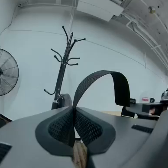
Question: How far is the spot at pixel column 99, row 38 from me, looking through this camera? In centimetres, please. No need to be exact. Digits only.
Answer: 140

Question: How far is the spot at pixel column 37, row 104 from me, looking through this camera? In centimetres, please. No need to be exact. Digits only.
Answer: 104

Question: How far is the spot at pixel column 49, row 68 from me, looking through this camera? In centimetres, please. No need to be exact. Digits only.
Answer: 110

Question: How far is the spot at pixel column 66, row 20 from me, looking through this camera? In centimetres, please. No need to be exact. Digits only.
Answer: 115

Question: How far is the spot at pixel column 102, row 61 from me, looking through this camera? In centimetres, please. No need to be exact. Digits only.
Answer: 142

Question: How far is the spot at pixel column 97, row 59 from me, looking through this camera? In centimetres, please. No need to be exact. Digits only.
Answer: 138

